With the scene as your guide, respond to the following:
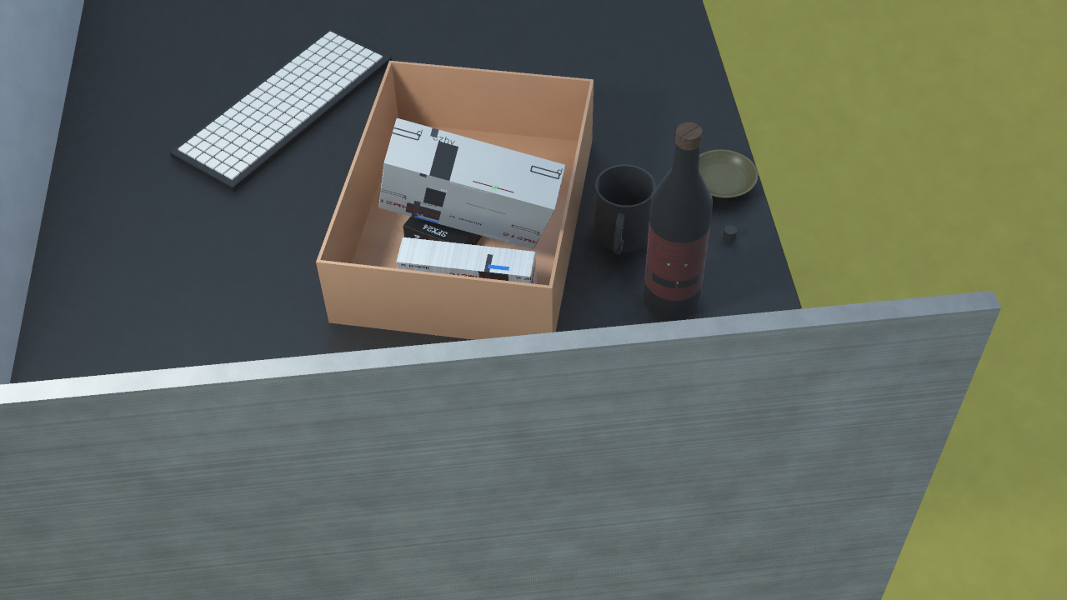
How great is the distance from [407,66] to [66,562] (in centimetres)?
89.5

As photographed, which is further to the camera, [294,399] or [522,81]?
[522,81]

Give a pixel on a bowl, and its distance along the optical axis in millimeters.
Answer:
[727,173], 1864 millimeters

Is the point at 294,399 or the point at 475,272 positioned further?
the point at 475,272

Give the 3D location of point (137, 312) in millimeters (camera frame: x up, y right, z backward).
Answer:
(-16, -531, -1714)

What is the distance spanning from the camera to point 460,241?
1.746m

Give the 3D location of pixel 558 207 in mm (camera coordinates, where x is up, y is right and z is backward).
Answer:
(133, 36, -1826)

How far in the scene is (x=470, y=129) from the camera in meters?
1.933

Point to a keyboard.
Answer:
[280, 110]

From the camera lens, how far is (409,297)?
1.629 metres

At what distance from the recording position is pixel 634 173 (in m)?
1.762

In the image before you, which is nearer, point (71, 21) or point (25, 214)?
point (25, 214)

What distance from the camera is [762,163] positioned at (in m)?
2.985

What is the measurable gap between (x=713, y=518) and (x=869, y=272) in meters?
1.560

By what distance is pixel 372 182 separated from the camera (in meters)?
1.824

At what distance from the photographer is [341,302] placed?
1.659 metres

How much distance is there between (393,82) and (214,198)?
312mm

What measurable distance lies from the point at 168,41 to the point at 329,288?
0.692 metres

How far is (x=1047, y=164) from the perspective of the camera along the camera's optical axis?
2970 mm
